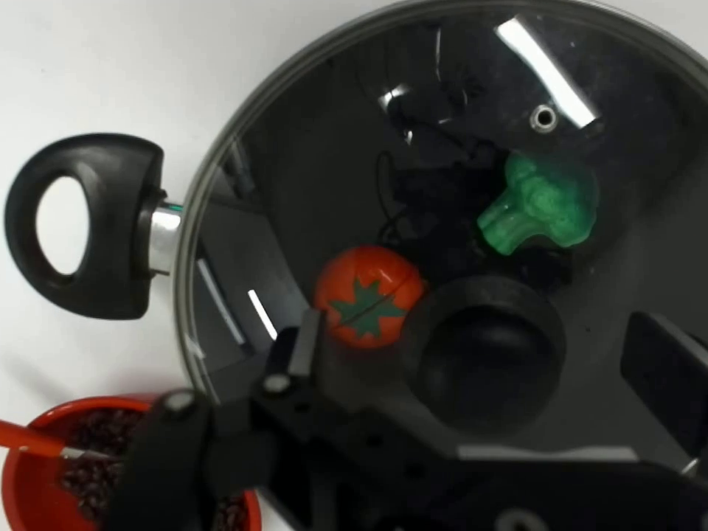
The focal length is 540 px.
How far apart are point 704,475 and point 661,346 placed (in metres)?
0.06

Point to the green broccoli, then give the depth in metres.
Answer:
(541, 206), 0.261 metres

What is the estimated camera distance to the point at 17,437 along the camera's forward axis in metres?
0.31

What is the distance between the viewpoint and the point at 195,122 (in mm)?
314

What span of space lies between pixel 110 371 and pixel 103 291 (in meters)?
0.15

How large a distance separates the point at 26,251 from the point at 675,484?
248 mm

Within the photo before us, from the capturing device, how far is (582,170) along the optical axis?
0.874 feet

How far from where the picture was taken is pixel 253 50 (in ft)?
0.98

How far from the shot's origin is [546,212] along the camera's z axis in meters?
0.26

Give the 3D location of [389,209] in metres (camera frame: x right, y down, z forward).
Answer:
(0.021, -0.032, 0.309)

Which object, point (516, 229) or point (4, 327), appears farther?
point (4, 327)

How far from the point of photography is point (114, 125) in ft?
1.05

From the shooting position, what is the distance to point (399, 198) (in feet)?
1.00

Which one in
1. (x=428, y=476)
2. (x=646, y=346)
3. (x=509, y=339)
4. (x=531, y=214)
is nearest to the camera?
(x=428, y=476)

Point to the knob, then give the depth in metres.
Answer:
(486, 369), 0.170 metres

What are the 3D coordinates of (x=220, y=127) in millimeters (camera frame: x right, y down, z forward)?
(-76, -79, 313)

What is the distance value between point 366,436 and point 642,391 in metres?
0.10

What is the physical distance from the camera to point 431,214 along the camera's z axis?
30.8cm

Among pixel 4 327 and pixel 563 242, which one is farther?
pixel 4 327
